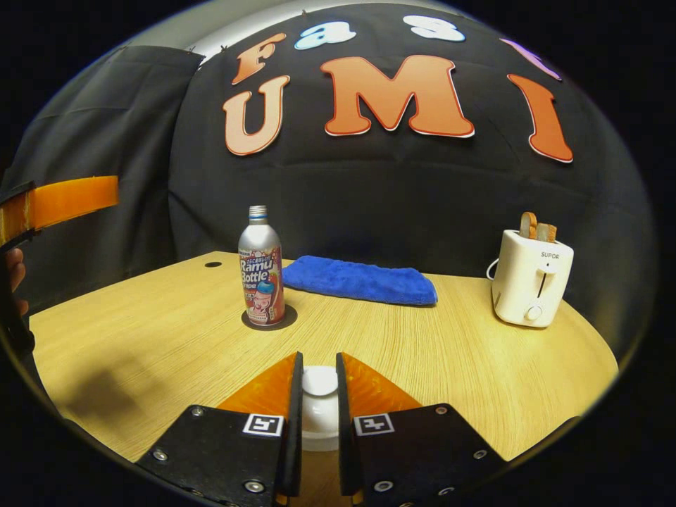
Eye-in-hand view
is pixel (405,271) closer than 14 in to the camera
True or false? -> False.
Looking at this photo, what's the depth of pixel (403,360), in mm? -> 248 mm.
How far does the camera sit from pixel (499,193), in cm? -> 40 cm.
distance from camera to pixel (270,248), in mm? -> 296 mm.
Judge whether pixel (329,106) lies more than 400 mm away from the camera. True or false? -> True.
